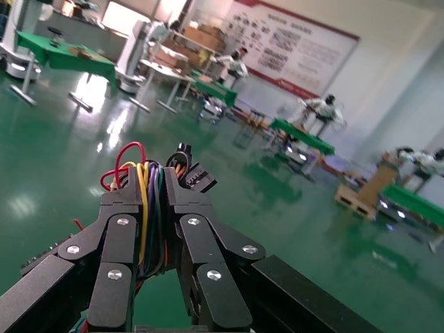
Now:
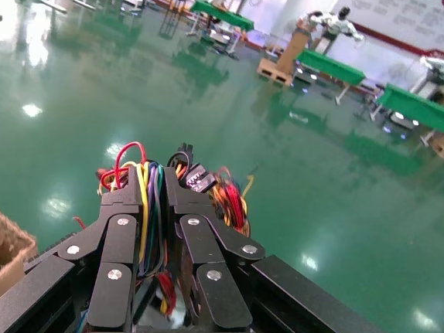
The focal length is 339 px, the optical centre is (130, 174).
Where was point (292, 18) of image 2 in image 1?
[377, 149]
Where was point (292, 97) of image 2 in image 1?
[373, 231]
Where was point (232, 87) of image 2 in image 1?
[306, 211]
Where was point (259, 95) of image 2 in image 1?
[334, 221]
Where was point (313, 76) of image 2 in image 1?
[401, 214]
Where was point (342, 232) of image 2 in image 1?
out of view
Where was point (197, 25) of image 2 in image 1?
[274, 140]
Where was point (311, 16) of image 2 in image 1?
[400, 151]
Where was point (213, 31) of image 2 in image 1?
[290, 149]
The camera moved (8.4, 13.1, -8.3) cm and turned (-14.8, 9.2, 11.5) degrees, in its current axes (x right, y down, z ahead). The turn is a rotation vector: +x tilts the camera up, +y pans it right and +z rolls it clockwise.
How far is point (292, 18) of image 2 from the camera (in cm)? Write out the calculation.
In image 1: (377, 149)
Lens distortion: small
Corrected for the turn = (377, 149) rotated by (14.8, -9.2, -11.5) degrees = (298, 21)
Disparity in x = 298 - 292 = 6 px, too small to triangulate
Depth by eye ≈ 656.5 cm
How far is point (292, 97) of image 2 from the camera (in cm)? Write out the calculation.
In image 1: (373, 231)
Lens distortion: small
Corrected for the turn = (373, 231) rotated by (14.8, -9.2, -11.5) degrees = (297, 102)
Disparity in x = 297 - 292 = 5 px, too small to triangulate
Depth by eye ≈ 510.3 cm
